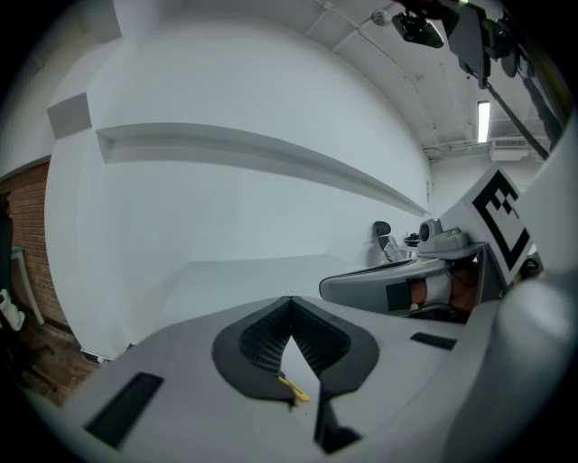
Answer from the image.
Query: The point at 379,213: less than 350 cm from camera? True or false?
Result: True
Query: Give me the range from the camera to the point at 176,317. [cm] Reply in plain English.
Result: Somewhere near 26.8 cm.
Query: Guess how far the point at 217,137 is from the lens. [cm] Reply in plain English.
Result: 62.3 cm.
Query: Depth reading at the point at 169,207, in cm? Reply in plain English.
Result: Its depth is about 59.0 cm.
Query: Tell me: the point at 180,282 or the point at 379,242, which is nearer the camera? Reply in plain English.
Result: The point at 180,282 is closer.
